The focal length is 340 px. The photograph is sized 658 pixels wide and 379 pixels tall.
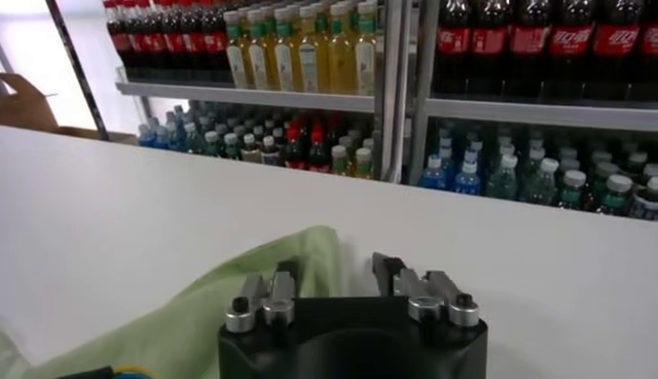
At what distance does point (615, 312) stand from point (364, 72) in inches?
27.60

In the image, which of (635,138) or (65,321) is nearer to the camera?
(65,321)

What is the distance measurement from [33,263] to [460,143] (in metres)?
0.911

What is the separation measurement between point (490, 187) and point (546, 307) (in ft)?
2.173

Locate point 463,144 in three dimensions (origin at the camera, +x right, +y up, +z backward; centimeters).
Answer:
(35.6, 13.3, -93.0)

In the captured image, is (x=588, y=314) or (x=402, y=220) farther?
(x=402, y=220)

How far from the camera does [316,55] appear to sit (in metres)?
0.819

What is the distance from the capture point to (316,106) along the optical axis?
85.6 centimetres

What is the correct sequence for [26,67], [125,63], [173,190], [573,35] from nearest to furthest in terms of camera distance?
1. [173,190]
2. [573,35]
3. [125,63]
4. [26,67]

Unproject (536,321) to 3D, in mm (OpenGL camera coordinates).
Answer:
(111, -70, -184)

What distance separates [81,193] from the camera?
33.4cm

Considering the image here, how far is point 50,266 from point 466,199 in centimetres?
32.3

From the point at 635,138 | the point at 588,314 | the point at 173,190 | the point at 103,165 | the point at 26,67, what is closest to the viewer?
the point at 588,314

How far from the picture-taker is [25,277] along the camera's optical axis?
236 mm

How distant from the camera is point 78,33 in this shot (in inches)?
75.91

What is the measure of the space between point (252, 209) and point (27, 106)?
8.924 ft

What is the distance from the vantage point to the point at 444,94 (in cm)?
75.3

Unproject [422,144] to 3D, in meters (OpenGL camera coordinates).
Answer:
(0.216, 0.118, -0.827)

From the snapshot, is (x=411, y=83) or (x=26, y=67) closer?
(x=411, y=83)

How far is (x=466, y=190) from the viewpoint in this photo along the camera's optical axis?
80.9 cm

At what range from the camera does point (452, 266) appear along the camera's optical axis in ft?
0.731

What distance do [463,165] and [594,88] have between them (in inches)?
11.29

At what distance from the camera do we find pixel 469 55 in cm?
70.4
